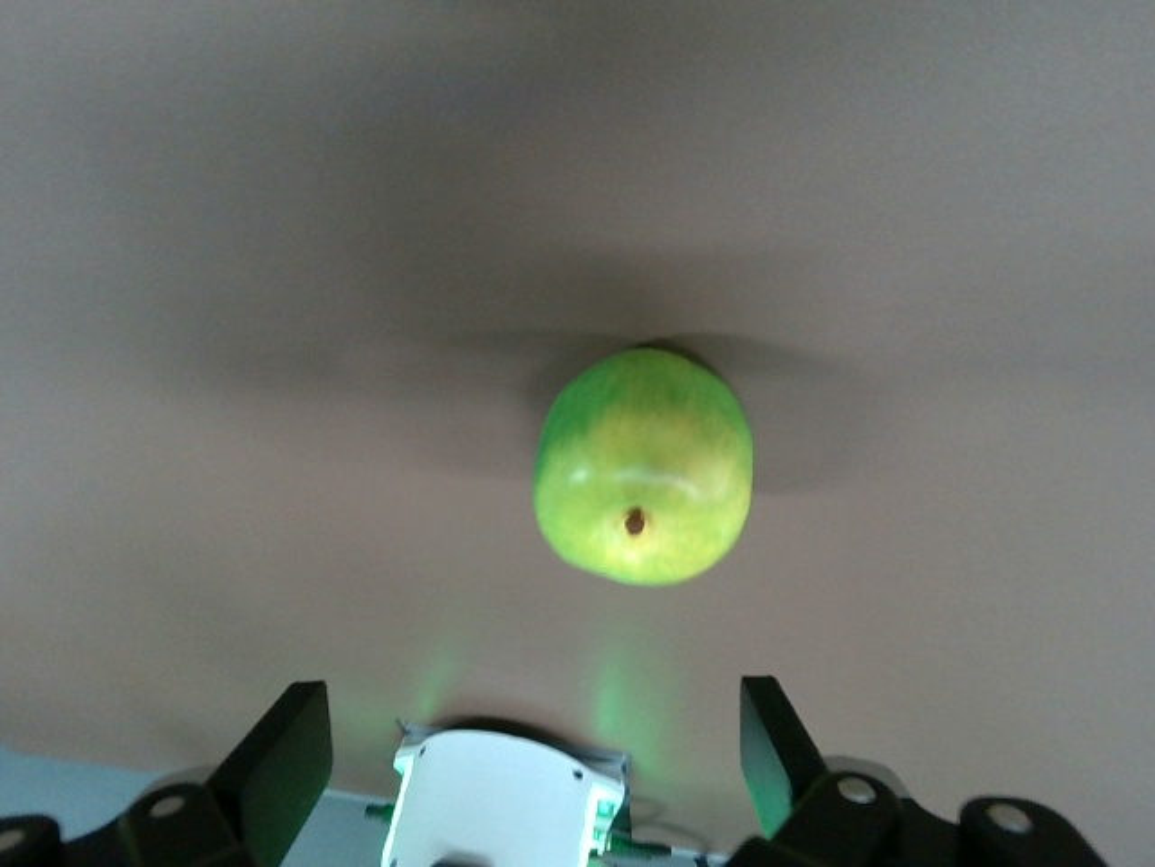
1. Is the breadth of the green apple at (x=643, y=477) smaller than 6 inches?
a: Yes b: No
a
2. Depth reading at the green apple at (x=643, y=477)?
a: 5 inches b: 9 inches c: 16 inches
b
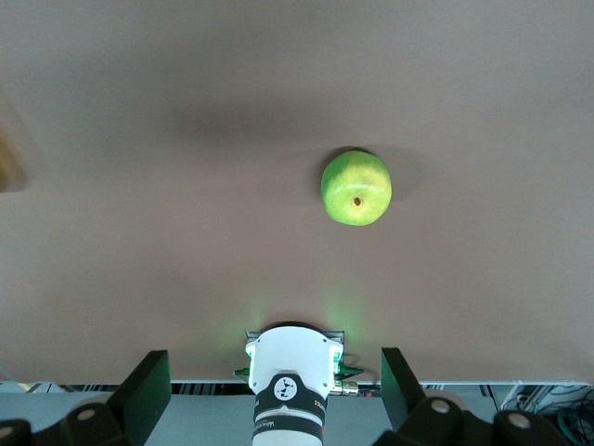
3. Depth reading at the green apple at (x=355, y=178)?
a: 15 inches b: 10 inches
a
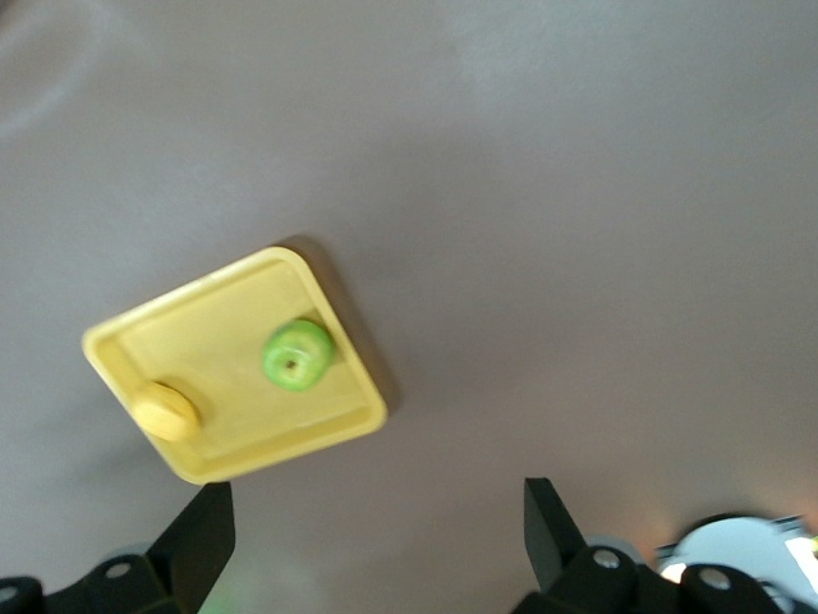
4. Depth reading at the green apple at (x=299, y=352)?
a: 7 inches b: 12 inches c: 4 inches d: 22 inches
d
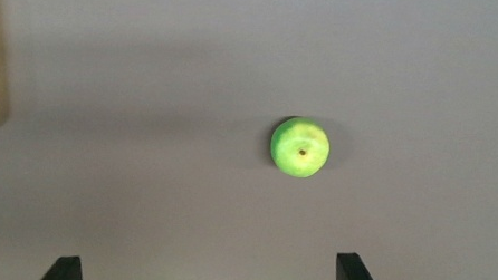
5. Depth reading at the green apple at (x=298, y=143)?
a: 14 inches b: 23 inches c: 9 inches
b
